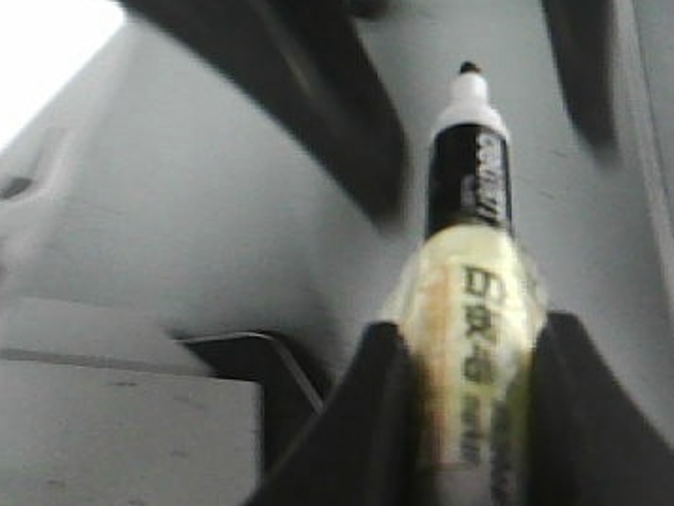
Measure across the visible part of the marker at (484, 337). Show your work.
Real size ~ 1.6 cm
Edge pixels: (404, 337), (535, 337)
Apparent size = 535 - 404 = 131 px
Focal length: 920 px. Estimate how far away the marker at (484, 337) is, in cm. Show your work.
Depth = focal length * real size / apparent size = 920 * 1.6 / 131 = 11.2 cm
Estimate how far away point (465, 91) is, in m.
0.168
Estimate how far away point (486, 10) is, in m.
1.255
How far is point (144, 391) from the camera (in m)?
0.652
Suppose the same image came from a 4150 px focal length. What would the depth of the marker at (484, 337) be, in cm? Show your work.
Depth = focal length * real size / apparent size = 4150 * 1.6 / 131 = 50.7 cm
